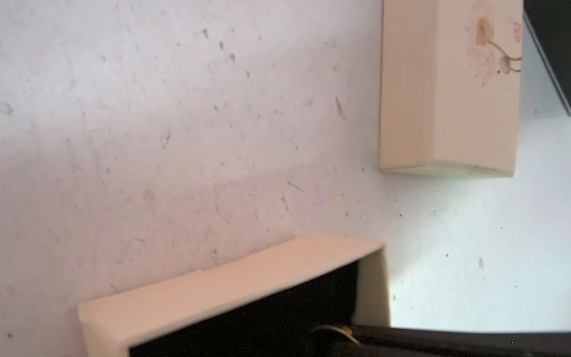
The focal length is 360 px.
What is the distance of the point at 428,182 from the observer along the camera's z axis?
201 mm

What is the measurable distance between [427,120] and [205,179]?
0.311 ft

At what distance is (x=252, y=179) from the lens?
0.120 metres

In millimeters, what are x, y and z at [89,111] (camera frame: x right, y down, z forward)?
(-49, -16, 85)

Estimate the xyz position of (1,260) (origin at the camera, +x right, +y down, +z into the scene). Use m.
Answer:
(-0.064, 0.017, 0.069)

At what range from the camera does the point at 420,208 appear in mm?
195

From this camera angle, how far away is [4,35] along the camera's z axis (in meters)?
0.073

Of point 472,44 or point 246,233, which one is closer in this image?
point 246,233

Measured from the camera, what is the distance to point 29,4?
7.7cm

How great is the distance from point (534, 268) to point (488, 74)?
175mm

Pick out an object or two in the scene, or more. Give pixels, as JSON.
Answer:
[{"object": "thin ring", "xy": [333, 336]}, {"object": "box", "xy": [222, 284]}]

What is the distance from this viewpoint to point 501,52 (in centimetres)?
20.4

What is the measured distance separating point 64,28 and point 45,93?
0.016 meters

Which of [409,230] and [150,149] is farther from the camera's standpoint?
[409,230]

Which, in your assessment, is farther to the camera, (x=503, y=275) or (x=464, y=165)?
(x=503, y=275)

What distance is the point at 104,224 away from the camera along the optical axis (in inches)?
3.38

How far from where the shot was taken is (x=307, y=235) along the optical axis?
0.442ft
